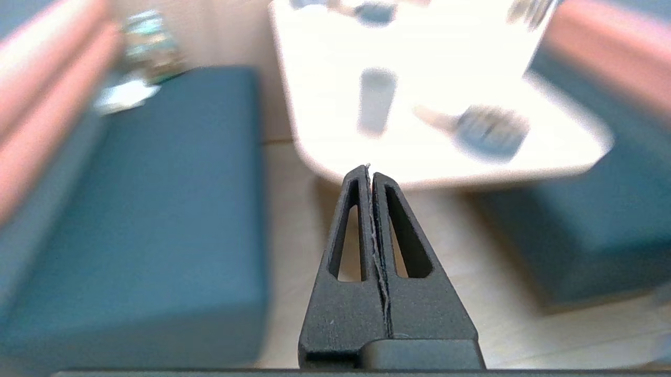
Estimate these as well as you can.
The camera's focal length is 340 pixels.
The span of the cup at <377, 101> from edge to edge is 0.057 m.
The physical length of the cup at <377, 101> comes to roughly 0.120 m.
